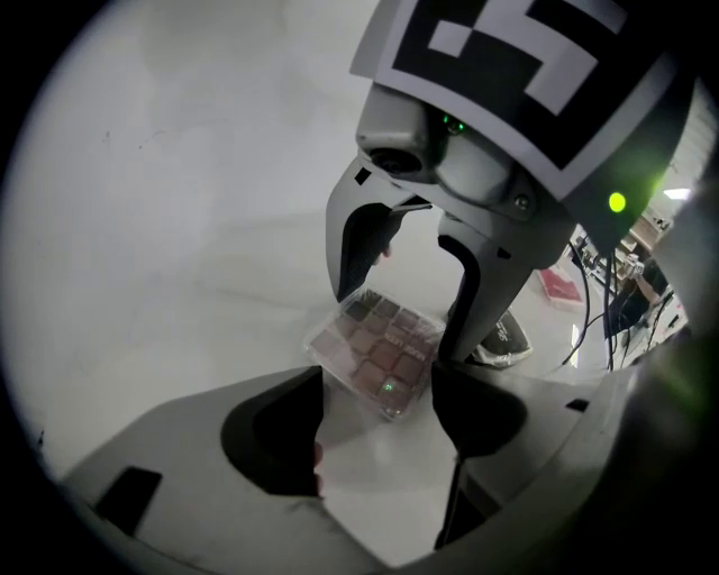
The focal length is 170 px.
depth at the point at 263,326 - 128 millimeters.
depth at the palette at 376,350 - 111 millimeters.
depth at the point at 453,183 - 66 millimeters.
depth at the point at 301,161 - 241 millimeters.
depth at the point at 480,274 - 86 millimeters.
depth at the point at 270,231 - 249 millimeters.
